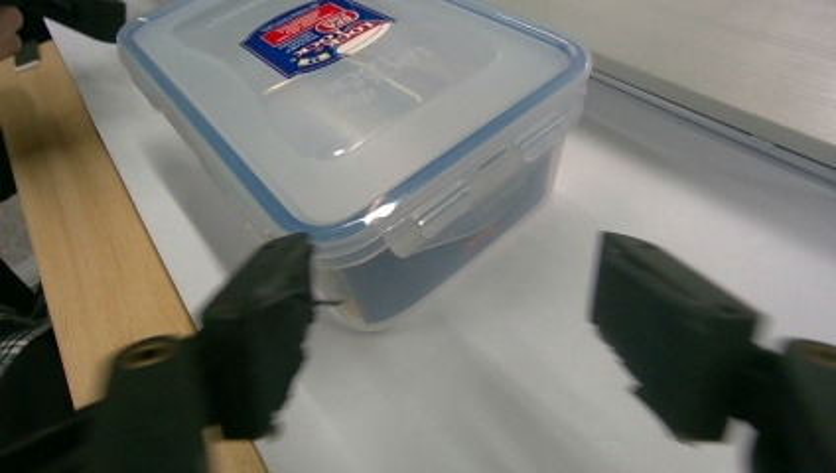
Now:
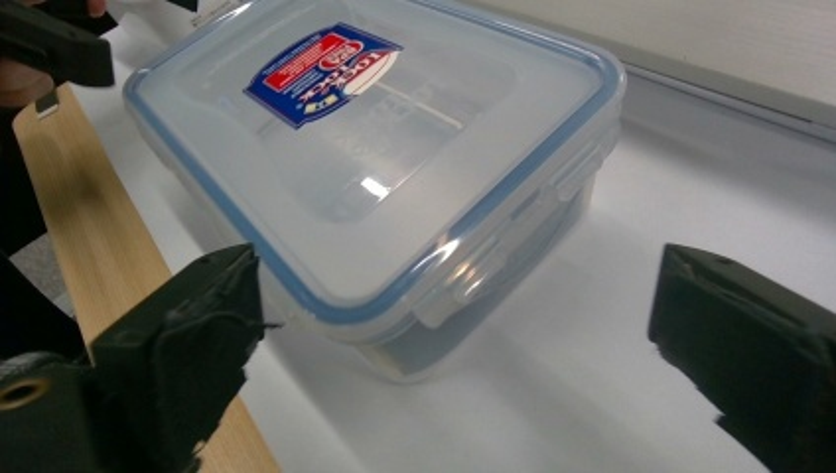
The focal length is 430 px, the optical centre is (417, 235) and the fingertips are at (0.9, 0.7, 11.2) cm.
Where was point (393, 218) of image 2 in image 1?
[368, 159]
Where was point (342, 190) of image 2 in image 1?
[324, 132]
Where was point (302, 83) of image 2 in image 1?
[298, 41]
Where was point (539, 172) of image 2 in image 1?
[507, 130]
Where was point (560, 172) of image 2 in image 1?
[526, 133]
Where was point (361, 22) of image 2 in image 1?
out of view
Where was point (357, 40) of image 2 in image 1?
[353, 10]
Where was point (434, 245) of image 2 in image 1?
[405, 181]
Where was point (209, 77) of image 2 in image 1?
[207, 30]
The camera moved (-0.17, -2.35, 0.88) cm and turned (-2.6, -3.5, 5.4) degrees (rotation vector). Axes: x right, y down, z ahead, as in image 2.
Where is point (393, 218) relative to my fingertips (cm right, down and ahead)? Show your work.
Match in image 1: (368, 159)
Lens distortion: small
Corrected for the turn = (368, 159) rotated by (2.6, 3.5, -5.4) degrees = (386, 143)
Parallax in y = 143 − 218 = -75 px
Pixels from centre = 143 − 235 = -92 px
Depth = (focal length × move down − pixels from centre × move ahead) / parallax = (430 × (-2.35) − (-92) × 0.88) / (-75) = (-1010.5 − (-80.96)) / (-75) = -929.54 / (-75) = 12.4 cm
Right of the camera = (x − centre x) × depth / focal length = (393 − 417) × 12.4 / 430 = -0.7 cm
Down from the camera = (y − centre y) × depth / focal length = (218 − 235) × 12.4 / 430 = -0.5 cm
From the fingertips = (right, down, depth) − fingertips = (-0.7, -0.5, 12.4) − (0.9, 0.7, 11.2) = (-1.6, -1.2, 1.2) cm
Between the fingers? maybe
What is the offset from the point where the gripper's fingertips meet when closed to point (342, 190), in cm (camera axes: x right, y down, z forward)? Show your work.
Match in image 1: (324, 132)
Lens distortion: small
Corrected for the turn = (324, 132) rotated by (2.6, 3.5, -5.4) degrees = (340, 121)
Parallax in y = 121 − 190 = -69 px
Pixels from centre = 121 − 235 = -114 px
Depth = (focal length × move down − pixels from centre × move ahead) / parallax = (430 × (-2.35) − (-114) × 0.88) / (-69) = (-1010.5 − (-100.32)) / (-69) = -910.18 / (-69) = 13.2 cm
Right of the camera = (x − centre x) × depth / focal length = (342 − 417) × 13.2 / 430 = -2.3 cm
Down from the camera = (y − centre y) × depth / focal length = (190 − 235) × 13.2 / 430 = -1.4 cm
From the fingertips = (right, down, depth) − fingertips = (-2.3, -1.4, 13.2) − (0.9, 0.7, 11.2) = (-3.2, -2.1, 2.0) cm
Between the fingers? no
